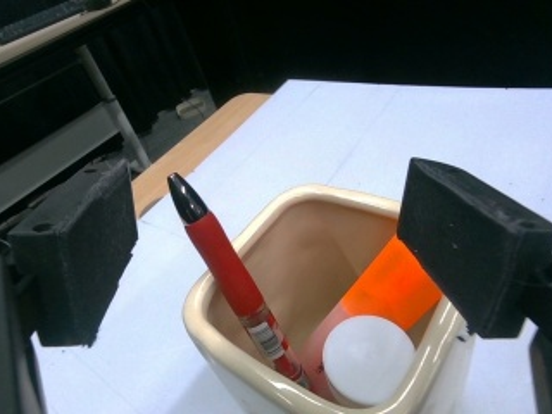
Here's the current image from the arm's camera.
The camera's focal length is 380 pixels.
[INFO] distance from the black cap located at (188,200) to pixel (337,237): 7.8 centimeters
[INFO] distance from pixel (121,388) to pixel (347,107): 34.5 centimeters
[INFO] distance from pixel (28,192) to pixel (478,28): 157.5 centimeters
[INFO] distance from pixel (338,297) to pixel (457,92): 30.0 centimeters
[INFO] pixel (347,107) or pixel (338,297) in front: pixel (338,297)
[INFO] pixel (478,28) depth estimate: 78.2 centimeters
